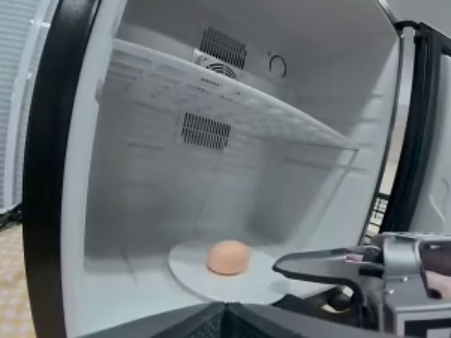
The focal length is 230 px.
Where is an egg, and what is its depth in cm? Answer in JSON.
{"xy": [229, 257], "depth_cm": 25.8}
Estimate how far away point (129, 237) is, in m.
0.32
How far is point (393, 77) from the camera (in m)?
0.27
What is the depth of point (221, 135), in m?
0.38
